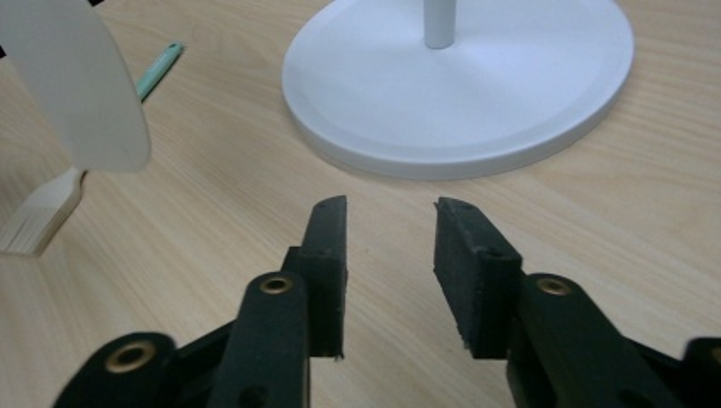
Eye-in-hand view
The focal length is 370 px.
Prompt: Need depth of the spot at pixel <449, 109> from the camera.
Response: 197 millimeters

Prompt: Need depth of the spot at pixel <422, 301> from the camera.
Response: 151 millimeters

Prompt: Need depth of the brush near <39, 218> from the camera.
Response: 214 millimeters

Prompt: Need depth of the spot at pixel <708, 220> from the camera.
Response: 148 millimeters

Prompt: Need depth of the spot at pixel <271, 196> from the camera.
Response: 199 millimeters

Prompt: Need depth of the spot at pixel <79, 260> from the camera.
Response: 199 millimeters

